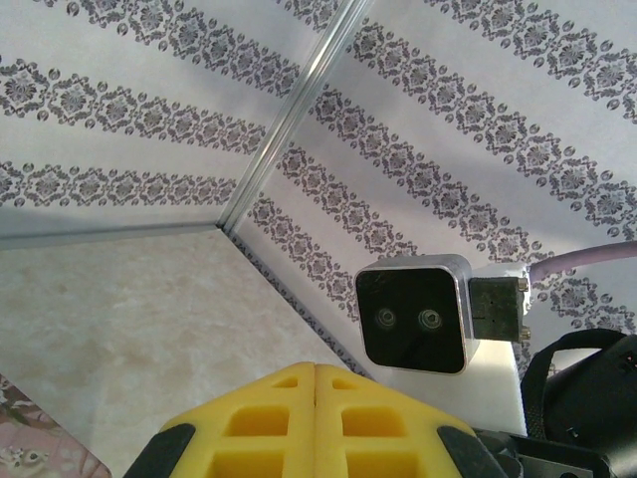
Estimate the distance that separates the spot at column 567, row 118 and the spot at column 291, row 360. [millimeters] Tell me briefly.
My estimate is 570 millimeters.

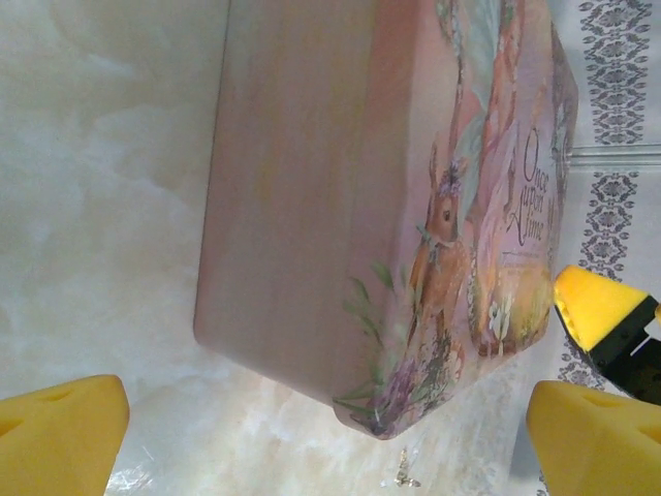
Estimate the distance that separates the spot at column 368, row 421 and the spot at column 258, row 227. [millimeters] Tell me briefly.
My estimate is 66 millimeters.

